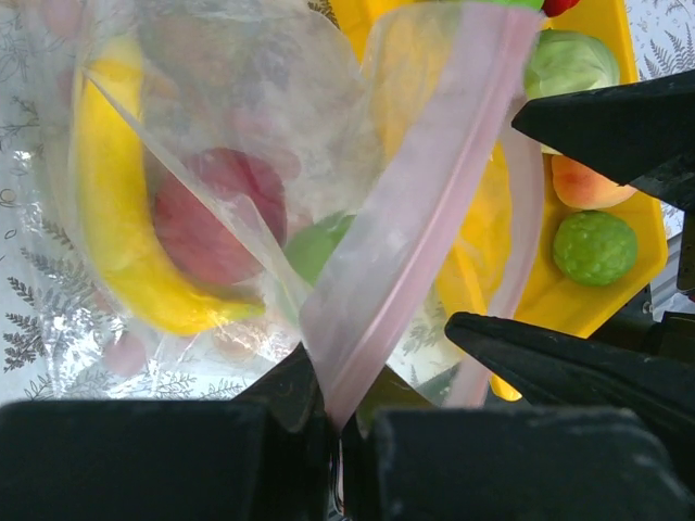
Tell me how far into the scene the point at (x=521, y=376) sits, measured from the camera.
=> Approx. 12.8 cm.
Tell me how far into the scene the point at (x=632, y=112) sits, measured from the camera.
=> Approx. 15.6 cm.
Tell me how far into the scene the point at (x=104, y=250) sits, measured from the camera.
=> Approx. 22.2 cm.
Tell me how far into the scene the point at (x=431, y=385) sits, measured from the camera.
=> Approx. 41.8 cm.
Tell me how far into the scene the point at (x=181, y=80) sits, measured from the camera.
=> Approx. 28.0 cm.
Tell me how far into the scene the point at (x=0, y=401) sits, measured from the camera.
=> Approx. 26.3 cm.
